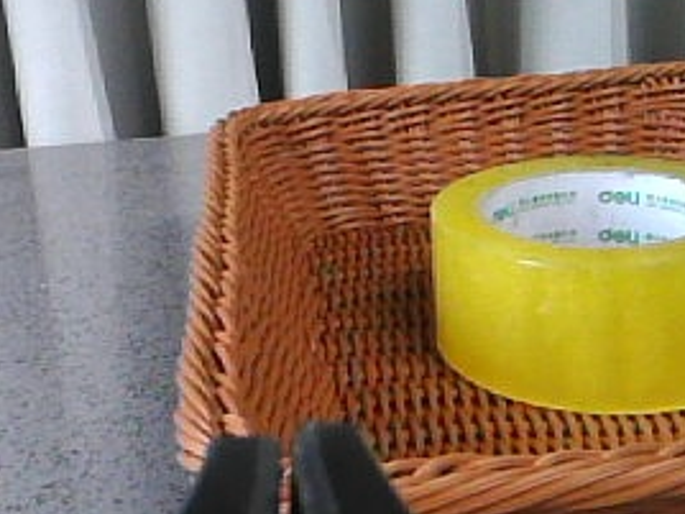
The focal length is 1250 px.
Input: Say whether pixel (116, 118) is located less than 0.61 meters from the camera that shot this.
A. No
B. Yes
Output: A
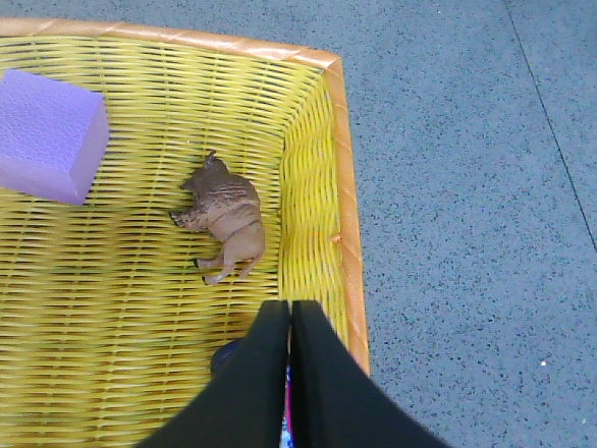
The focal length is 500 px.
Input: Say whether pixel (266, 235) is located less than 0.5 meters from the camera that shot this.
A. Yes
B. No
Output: A
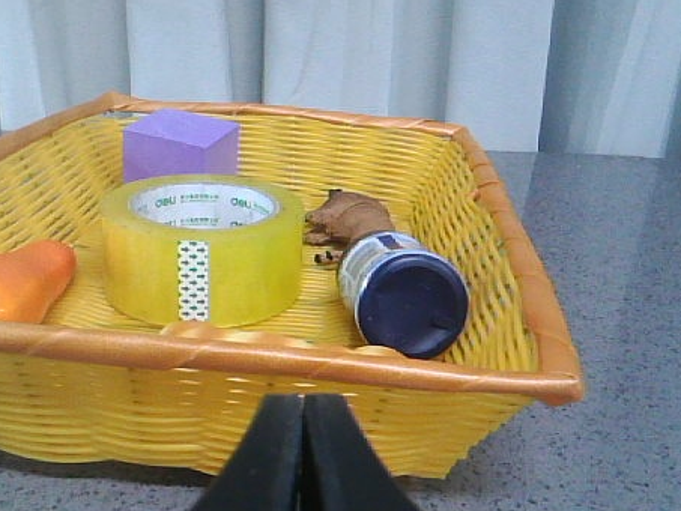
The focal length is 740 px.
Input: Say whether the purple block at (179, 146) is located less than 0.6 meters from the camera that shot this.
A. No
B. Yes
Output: B
